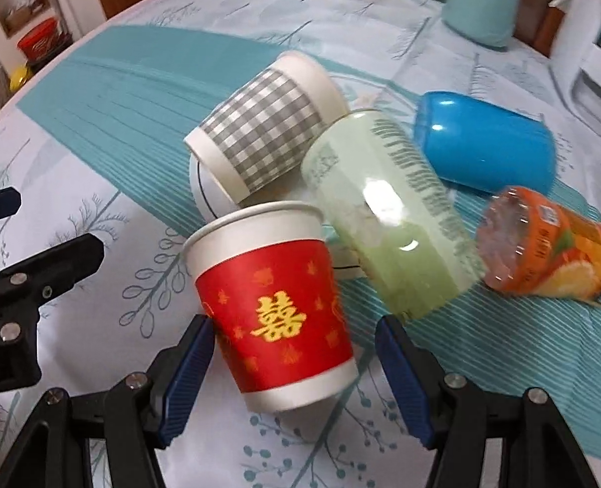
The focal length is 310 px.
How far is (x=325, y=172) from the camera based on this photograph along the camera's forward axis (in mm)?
148

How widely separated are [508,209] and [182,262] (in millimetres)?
197

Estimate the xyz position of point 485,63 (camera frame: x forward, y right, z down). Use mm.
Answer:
(295, 244, -236)

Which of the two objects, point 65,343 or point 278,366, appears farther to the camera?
point 65,343

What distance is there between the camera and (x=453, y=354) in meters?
0.16

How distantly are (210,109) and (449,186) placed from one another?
8.09 inches

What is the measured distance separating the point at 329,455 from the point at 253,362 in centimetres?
8.0

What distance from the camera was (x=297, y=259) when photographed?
0.12 metres

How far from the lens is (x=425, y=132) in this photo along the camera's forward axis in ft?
0.57

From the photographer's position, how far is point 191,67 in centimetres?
27.1

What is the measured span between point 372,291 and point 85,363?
187 mm

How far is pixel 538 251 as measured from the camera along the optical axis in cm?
12.3

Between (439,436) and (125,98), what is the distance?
35.5 centimetres

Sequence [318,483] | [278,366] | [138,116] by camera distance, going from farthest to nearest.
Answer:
[138,116], [318,483], [278,366]

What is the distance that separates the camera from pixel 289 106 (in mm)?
154

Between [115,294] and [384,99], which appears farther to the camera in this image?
[384,99]

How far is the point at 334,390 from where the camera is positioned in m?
0.11

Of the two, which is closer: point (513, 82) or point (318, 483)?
point (318, 483)

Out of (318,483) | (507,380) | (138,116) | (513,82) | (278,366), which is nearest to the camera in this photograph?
(278,366)

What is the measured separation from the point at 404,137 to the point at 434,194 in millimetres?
35

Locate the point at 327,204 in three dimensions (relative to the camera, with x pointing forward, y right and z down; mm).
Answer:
(153, 14, -20)

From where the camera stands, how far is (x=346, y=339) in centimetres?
12.1

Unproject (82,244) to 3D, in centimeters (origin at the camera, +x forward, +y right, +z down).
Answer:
(10.4, -9.1, 0.1)
